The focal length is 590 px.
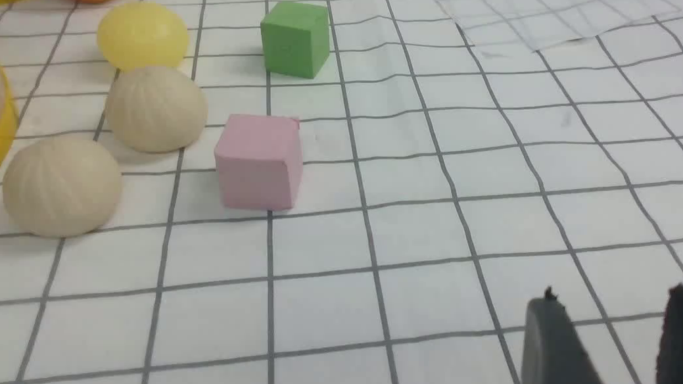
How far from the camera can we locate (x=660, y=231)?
0.285 metres

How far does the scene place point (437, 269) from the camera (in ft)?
0.892

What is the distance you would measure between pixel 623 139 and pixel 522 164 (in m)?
0.067

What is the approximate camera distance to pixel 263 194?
29.6cm

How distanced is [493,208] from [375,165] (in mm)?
69

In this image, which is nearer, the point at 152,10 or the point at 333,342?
the point at 333,342

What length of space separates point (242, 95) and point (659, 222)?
0.250 meters

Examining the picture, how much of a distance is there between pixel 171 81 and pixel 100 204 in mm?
80

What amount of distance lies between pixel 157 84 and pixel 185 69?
0.086 meters

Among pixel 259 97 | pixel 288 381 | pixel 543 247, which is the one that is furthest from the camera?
pixel 259 97

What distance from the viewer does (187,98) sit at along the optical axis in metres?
0.328

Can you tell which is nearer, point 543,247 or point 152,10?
point 543,247

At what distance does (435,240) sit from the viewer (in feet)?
0.936

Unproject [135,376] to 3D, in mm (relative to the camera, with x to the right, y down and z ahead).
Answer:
(-80, 72, 237)

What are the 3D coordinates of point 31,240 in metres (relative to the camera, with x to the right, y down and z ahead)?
(-0.146, 0.023, 0.293)

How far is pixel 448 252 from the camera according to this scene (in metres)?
0.279

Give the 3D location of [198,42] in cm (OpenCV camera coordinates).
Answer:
(-10.0, -10.5, 42.9)

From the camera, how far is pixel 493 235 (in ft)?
0.942

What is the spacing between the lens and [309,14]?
1.244 feet

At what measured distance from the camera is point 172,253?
0.932ft

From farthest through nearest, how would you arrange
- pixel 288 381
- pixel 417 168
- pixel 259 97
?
pixel 259 97 → pixel 417 168 → pixel 288 381

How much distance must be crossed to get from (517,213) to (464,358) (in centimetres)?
9.1

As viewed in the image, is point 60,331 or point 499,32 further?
point 499,32
